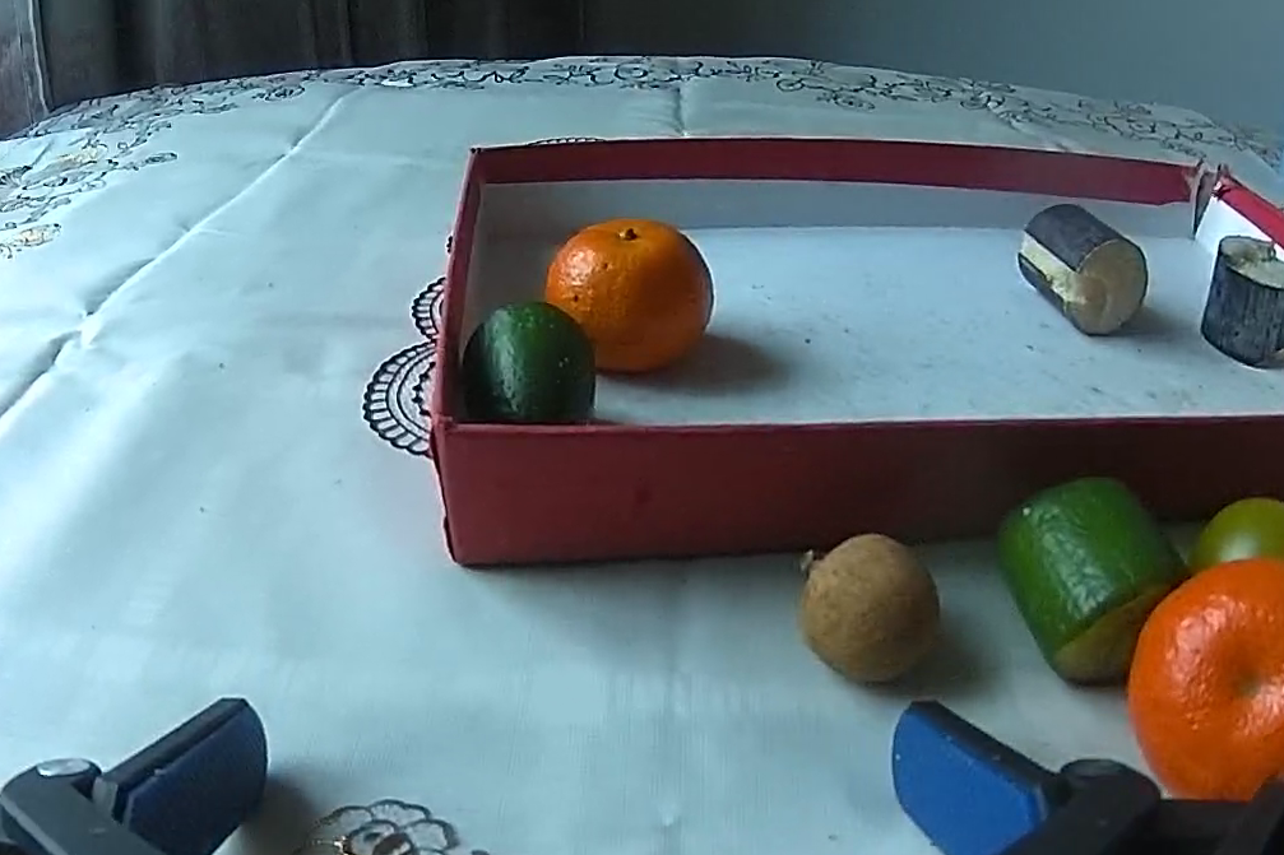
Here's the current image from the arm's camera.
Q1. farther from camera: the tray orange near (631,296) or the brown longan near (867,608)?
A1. The farther one is the tray orange.

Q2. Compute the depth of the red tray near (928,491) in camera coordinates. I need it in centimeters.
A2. Roughly 18.1 centimeters from the viewpoint.

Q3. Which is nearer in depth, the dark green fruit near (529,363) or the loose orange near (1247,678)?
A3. It looks like the loose orange is nearer.

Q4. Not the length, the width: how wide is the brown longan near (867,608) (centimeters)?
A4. 2.5 centimeters, roughly.

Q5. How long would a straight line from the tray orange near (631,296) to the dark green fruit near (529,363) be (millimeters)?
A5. About 42 millimeters apart.

